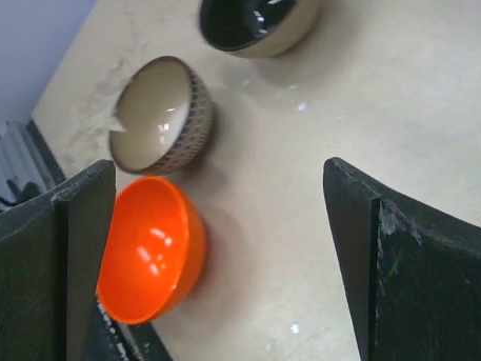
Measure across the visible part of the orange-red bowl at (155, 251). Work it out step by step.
Actual size ≈ 10.4 cm
Edges: (139, 322), (170, 183)
Size in the image = √((170 − 139)² + (322 − 183)²) = 142 px
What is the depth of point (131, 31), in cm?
57.3
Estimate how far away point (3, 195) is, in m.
0.636
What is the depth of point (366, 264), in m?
0.105
